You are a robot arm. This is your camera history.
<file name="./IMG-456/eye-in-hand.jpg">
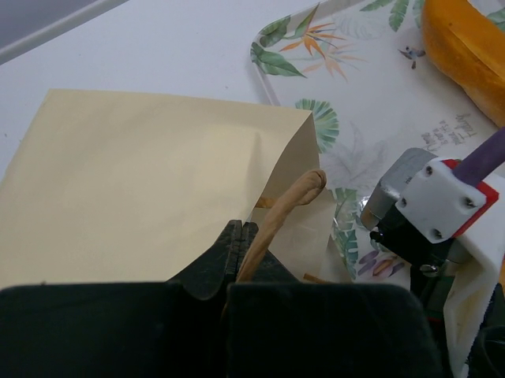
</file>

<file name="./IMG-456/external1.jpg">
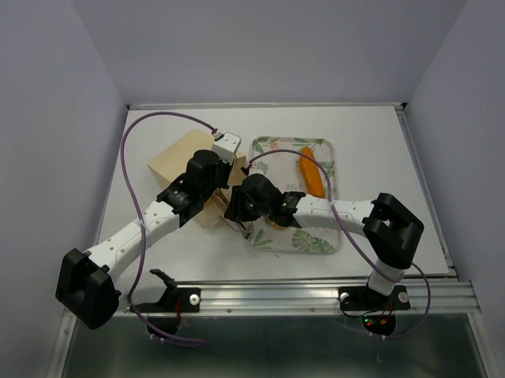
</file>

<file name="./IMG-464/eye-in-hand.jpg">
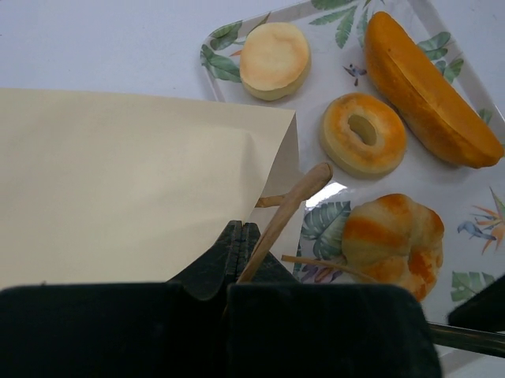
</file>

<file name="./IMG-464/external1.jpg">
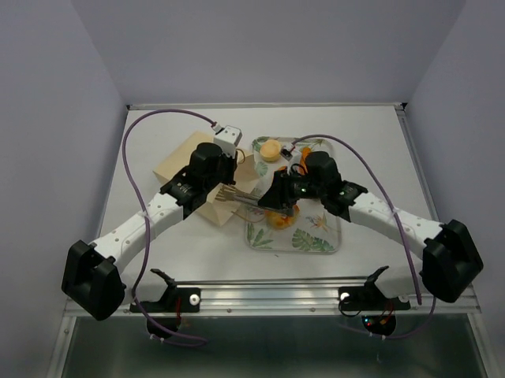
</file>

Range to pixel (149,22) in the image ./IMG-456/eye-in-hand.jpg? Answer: 42.8 cm
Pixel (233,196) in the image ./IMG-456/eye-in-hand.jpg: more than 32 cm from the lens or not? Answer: No
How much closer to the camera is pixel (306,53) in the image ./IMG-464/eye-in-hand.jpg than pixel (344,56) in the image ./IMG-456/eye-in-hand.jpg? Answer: 4.9 cm
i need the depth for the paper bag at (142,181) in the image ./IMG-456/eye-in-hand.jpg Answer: 21.8 cm
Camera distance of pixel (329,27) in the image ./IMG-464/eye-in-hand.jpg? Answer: 39.1 cm
